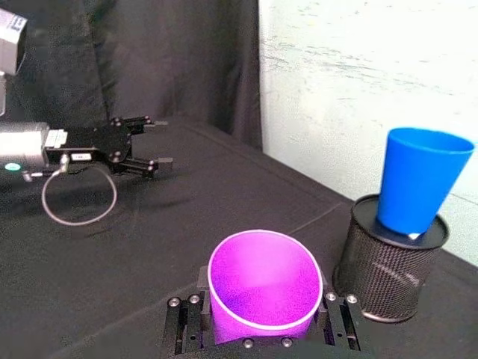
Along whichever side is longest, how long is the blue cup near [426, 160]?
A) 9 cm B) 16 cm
A) 9 cm
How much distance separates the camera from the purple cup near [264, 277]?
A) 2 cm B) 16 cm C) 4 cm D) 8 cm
B) 16 cm
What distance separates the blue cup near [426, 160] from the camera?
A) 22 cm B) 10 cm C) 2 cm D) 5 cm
A) 22 cm
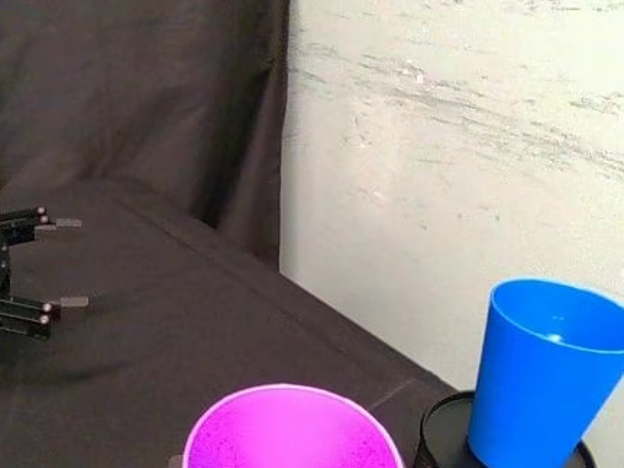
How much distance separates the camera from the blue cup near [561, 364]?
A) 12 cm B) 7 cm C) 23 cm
C) 23 cm
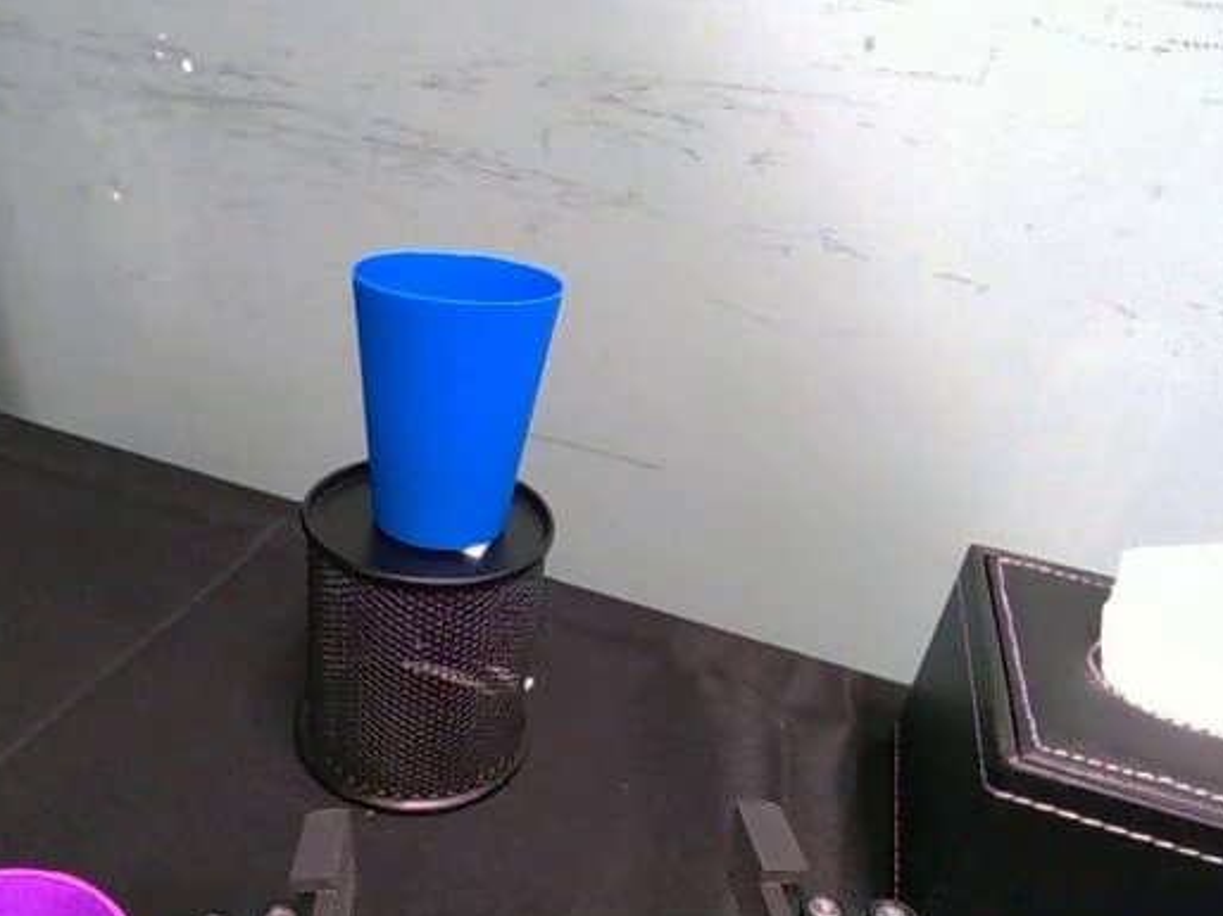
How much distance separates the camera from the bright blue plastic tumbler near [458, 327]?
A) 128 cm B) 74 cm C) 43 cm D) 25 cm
D) 25 cm
